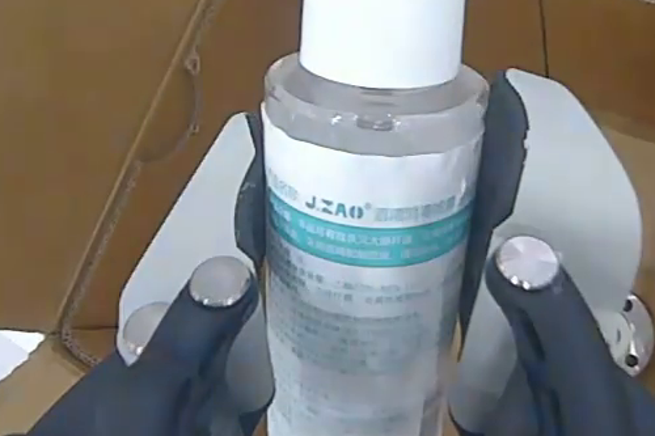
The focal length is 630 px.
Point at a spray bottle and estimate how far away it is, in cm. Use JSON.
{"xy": [376, 111], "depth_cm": 10.2}
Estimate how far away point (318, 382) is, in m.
0.12
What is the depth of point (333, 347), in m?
0.11
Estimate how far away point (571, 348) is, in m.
0.08
